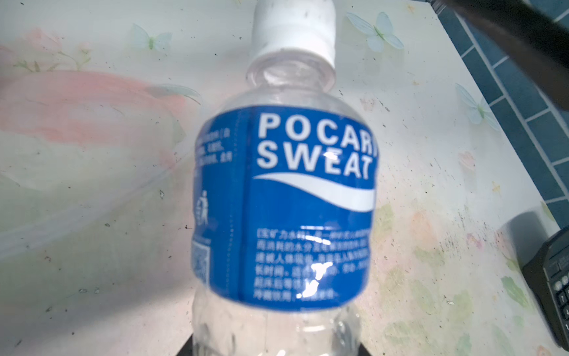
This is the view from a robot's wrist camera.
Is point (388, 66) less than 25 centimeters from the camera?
no
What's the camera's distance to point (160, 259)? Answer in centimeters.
I'd estimate 17.6 centimeters.
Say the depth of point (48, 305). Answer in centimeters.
Somewhere near 13.9 centimeters.
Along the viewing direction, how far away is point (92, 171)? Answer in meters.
It's about 0.184 meters away.
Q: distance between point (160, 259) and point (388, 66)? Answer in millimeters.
About 434 millimeters.
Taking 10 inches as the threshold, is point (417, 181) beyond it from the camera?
yes
